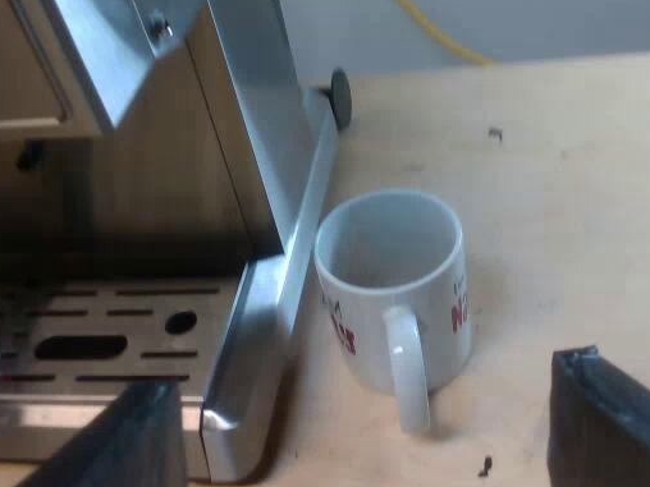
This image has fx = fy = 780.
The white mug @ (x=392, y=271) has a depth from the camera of 18.6 in.
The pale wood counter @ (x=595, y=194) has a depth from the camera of 21.8 in.
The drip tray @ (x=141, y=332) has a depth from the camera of 17.9 in.
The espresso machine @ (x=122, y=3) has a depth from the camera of 12.2 in.
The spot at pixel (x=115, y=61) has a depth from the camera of 12.0 in.
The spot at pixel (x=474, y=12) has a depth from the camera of 45.0 in.
